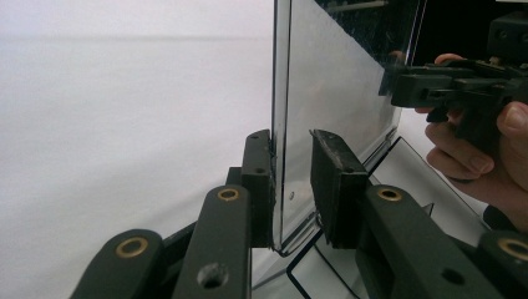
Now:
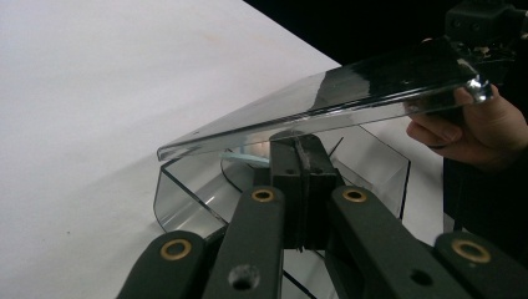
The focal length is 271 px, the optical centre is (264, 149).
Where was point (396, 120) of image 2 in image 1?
hidden
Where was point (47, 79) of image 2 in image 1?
[124, 90]
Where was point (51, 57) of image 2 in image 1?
[127, 59]
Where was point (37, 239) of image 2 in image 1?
out of view
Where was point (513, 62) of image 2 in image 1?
out of view
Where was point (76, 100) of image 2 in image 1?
[155, 123]
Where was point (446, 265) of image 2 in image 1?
on the gripper
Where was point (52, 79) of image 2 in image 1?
[129, 90]
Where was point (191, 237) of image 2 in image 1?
on the gripper
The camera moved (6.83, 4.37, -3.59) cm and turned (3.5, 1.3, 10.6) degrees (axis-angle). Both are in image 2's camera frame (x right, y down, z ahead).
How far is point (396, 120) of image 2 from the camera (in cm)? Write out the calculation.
Match in image 1: hidden, so can't triangulate
Estimated depth ~ 44.9 cm
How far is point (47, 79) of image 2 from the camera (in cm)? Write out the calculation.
Match in image 1: (124, 90)
Lens distortion: small
Corrected for the turn = (124, 90) rotated by (-3.5, -1.3, -10.6) degrees = (110, 134)
Disparity in x = 110 - 47 = 63 px
Pixels from centre = 110 - 264 = -154 px
Depth = (focal length * move right - pixels from centre * move ahead) / disparity = (271 * 6.83 - (-154) * (-3.59)) / 63 = (1850.93 - 552.86) / 63 = 1298.07 / 63 = 20.6 cm
